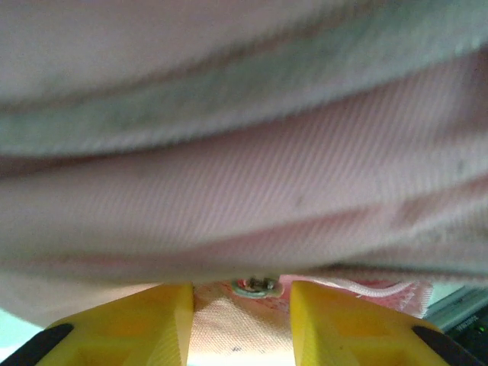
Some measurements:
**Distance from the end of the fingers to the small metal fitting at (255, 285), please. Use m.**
0.008 meters in a straight line.

